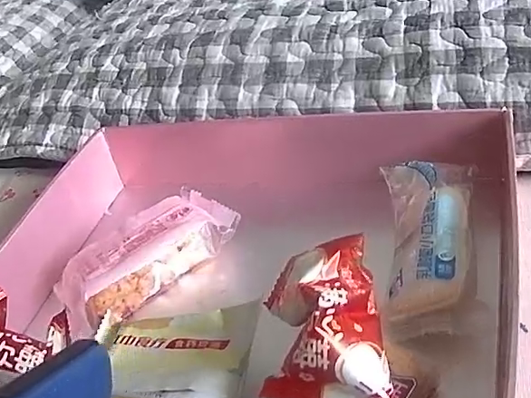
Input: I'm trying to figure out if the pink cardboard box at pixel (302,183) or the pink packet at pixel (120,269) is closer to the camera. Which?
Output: The pink packet is closer to the camera.
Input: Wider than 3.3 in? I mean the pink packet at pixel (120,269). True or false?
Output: False
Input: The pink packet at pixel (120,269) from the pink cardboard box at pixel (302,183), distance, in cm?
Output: Roughly 12.5 cm in a straight line.
